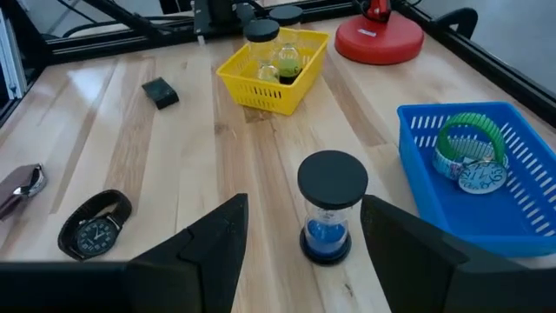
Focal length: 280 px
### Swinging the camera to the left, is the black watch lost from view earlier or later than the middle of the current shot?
Later.

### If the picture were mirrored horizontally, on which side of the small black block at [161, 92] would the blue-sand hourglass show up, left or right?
Left.

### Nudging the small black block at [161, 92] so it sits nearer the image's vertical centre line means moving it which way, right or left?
Right.

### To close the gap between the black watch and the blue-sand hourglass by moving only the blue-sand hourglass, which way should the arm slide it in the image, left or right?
Left.

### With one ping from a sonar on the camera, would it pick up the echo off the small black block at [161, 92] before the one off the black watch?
No.

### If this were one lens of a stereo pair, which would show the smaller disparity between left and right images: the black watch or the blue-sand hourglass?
The black watch.

